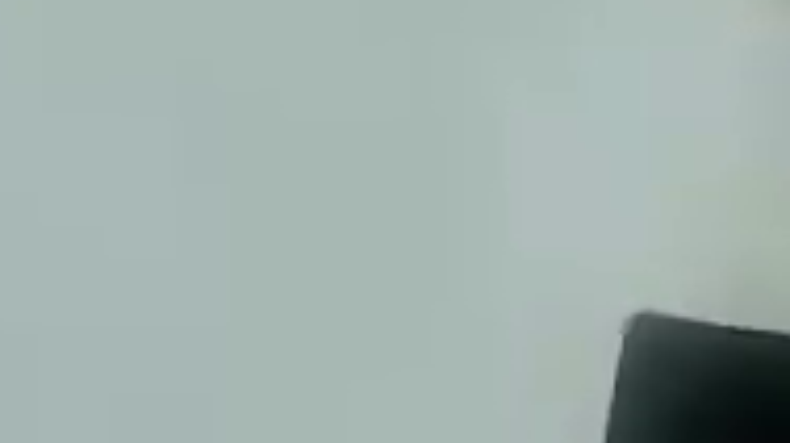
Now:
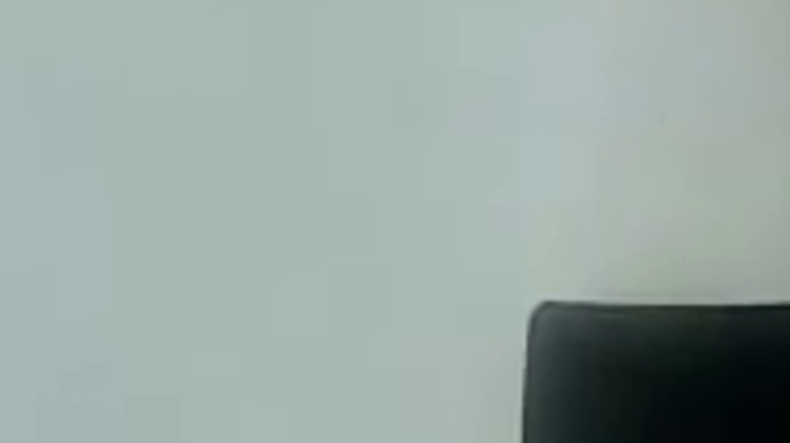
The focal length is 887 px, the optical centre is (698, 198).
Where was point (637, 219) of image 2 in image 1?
[724, 244]
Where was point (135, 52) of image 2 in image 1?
[296, 27]
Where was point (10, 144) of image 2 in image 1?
[163, 86]
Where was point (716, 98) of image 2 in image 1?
out of view
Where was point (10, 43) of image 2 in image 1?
out of view
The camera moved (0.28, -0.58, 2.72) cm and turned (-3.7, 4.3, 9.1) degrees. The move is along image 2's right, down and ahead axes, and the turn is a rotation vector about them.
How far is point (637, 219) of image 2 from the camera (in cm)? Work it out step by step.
Same point in image 1: (724, 244)
Lens distortion: small
With the camera's turn undone = (724, 244) rotated by (3.7, -4.3, -9.1) degrees = (660, 187)
Disparity in y = 187 - 219 = -32 px
Pixels from centre = 187 - 198 = -11 px
Depth = (focal length * move down - pixels from centre * move ahead) / disparity = (887 * (-0.58) - (-11) * 2.72) / (-32) = (-514.46 - (-29.92)) / (-32) = -484.54 / (-32) = 15.1 cm
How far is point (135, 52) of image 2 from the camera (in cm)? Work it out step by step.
Same point in image 1: (296, 27)
Lens distortion: too large to triangulate
Estimated depth ~ 17.5 cm
